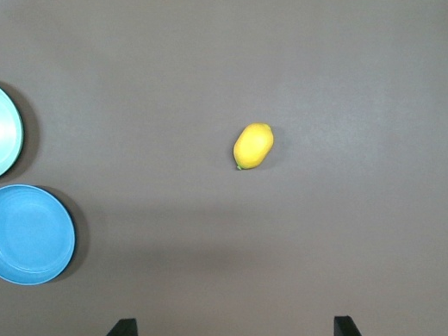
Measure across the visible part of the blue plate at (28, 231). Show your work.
Physical size: about 19.6 cm
Opposite edges: (28, 185), (28, 284)
Size in pixels = 284 - 185 = 99 px
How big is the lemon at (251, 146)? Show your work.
Physical size: about 9.3 cm
Opposite edges: (238, 168), (267, 124)
Size in pixels = sqrt((267 - 238)^2 + (168 - 124)^2) = 53 px
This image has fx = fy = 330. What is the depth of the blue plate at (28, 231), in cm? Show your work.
Distance = focal length * physical size / size in pixels = 330 * 19.6 / 99 = 65.3 cm
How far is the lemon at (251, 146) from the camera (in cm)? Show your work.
Distance = focal length * physical size / size in pixels = 330 * 9.3 / 53 = 57.9 cm
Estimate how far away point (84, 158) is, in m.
0.642
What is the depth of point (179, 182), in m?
0.641
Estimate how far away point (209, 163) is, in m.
0.634
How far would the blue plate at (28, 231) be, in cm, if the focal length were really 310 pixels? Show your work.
Distance = focal length * physical size / size in pixels = 310 * 19.6 / 99 = 61.4 cm
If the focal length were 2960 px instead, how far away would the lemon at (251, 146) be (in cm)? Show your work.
Distance = focal length * physical size / size in pixels = 2960 * 9.3 / 53 = 519.4 cm
